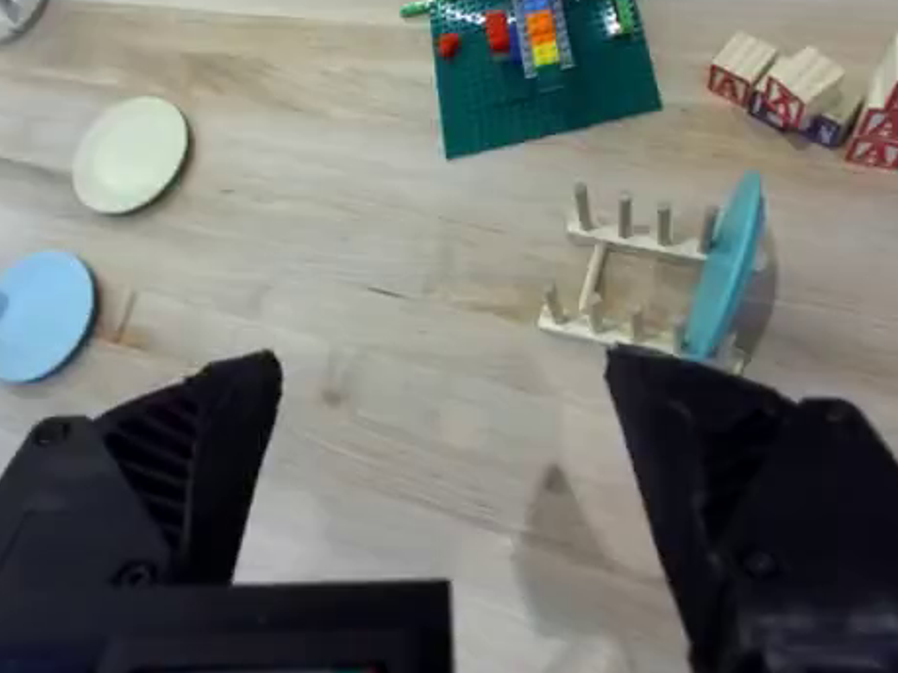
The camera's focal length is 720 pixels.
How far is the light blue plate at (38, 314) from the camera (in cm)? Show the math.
Real size ≈ 11.5 cm
Edges: (22, 382), (54, 251)
Size in the image = sqrt((54 - 22)^2 + (382 - 251)^2) = 135 px
Depth = focal length * real size / size in the image = 720 * 11.5 / 135 = 61.3 cm
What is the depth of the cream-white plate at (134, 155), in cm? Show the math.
Real size ≈ 11.6 cm
Edges: (102, 215), (160, 99)
Size in the image = sqrt((160 - 102)^2 + (215 - 99)^2) = 130 px
Depth = focal length * real size / size in the image = 720 * 11.6 / 130 = 64.2 cm
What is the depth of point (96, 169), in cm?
63.3
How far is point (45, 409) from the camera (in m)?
0.571
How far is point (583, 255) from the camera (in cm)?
48.8
